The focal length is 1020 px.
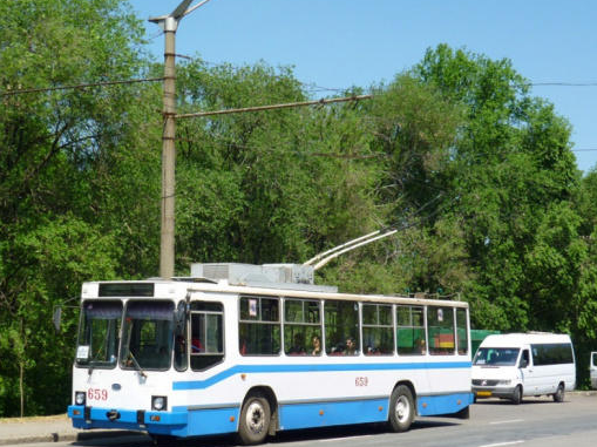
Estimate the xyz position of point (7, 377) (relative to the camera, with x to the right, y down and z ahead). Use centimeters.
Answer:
(-877, 463, 3035)

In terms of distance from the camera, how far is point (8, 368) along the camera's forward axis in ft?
99.1

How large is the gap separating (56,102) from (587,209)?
4041cm

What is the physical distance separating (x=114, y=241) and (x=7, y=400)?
6.68 meters

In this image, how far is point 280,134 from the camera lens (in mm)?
39702

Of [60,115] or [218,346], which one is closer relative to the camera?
[218,346]

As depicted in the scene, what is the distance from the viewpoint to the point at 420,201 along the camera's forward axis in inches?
2159

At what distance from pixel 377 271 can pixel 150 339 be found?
1024 inches

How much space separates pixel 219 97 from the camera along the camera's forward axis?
4041 cm

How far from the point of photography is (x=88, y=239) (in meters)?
27.1

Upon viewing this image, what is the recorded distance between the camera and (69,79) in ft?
88.6

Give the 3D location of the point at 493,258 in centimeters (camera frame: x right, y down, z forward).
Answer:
(1056, 192, 5560)

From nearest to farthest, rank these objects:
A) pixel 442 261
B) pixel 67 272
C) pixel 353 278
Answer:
1. pixel 67 272
2. pixel 353 278
3. pixel 442 261

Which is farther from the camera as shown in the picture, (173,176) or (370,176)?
(370,176)

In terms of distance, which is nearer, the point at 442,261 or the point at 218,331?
the point at 218,331

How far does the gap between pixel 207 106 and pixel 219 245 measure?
18.2 feet

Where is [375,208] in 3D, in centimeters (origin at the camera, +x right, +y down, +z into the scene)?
(343, -67, 4543)

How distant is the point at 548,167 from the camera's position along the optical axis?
2364 inches

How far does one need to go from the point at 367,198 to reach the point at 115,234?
677 inches

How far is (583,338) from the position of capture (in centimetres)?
6159

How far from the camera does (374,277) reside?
41.6m

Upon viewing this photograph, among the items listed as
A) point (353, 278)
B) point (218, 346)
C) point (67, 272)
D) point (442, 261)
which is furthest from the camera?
point (442, 261)

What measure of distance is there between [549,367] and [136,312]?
25.7m
